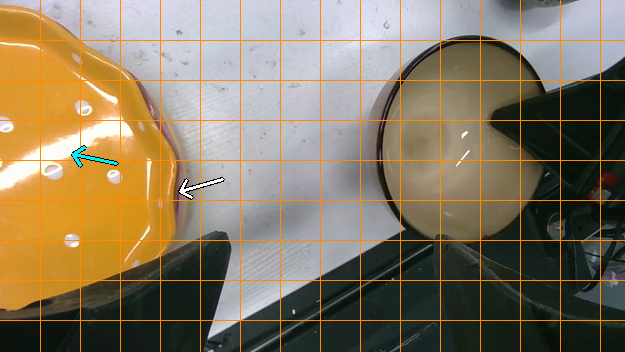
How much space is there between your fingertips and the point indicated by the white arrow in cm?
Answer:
13.5 centimeters
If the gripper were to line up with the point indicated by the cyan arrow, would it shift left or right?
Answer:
Left
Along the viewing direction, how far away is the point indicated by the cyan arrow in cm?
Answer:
20.4 centimeters
